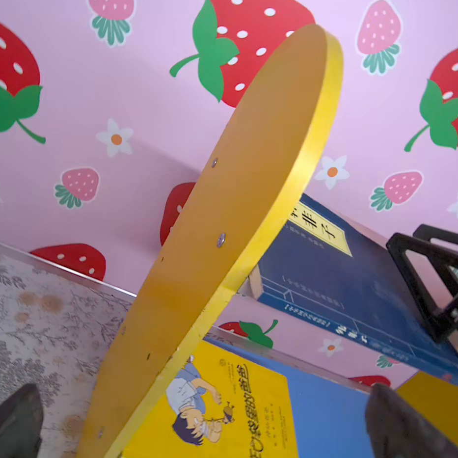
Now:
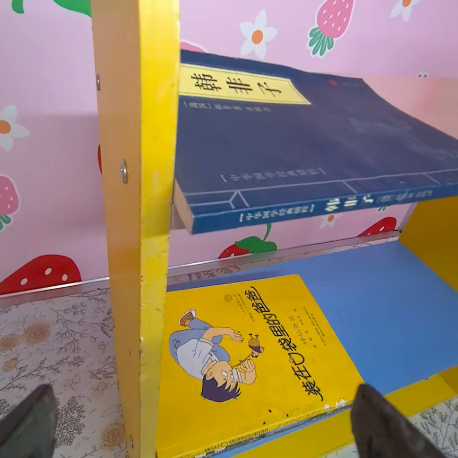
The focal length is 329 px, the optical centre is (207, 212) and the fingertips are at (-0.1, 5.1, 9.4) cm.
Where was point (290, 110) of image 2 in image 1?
[336, 253]
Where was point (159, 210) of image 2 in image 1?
[239, 278]
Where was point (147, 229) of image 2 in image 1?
[226, 283]
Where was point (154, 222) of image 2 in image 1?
[232, 282]
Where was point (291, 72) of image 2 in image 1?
[347, 228]
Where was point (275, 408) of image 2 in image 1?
out of view
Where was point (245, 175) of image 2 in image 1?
[296, 282]
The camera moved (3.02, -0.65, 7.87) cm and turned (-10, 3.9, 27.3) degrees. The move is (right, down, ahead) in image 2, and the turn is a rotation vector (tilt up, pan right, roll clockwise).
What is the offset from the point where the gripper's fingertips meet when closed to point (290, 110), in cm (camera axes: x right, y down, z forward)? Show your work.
Match in image 1: (336, 253)
Lens distortion: small, but non-square pixels can throw off triangulation
Depth by eye ≈ 19.1 cm
Right of the camera ≈ 4.8 cm
Down from the camera ≈ -5.6 cm
From the fingertips = (right, down, depth) - fingertips = (4.8, -5.6, 19.1) - (-0.1, 5.1, 9.4) = (4.9, -10.7, 9.7) cm
Is that point where the fingertips would close? no
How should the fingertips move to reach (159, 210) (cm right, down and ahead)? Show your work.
Match in image 1: (239, 278)
Lens distortion: small
Without the rotation = (239, 278) rotated by (10, -3.9, -27.3) degrees = (230, 205)
Parallax in x = 230 - 159 = 71 px
Pixels from centre = 230 - 207 = 23 px
Depth = (focal length × move right - pixels from centre × move ahead) / parallax = (329 × 3.02 - 23 × 7.87) / 71 = (993.58 - 181.01) / 71 = 812.57 / 71 = 11.4 cm
Right of the camera = (x - centre x) × depth / focal length = (159 - 207) × 11.4 / 329 = -1.7 cm
Down from the camera = (y - centre y) × depth / focal length = (210 - 212) × 11.4 / 329 = -0.1 cm
From the fingertips = (right, down, depth) - fingertips = (-1.7, -0.1, 11.4) - (-0.1, 5.1, 9.4) = (-1.6, -5.2, 2.0) cm
Is that point where the fingertips would close? no
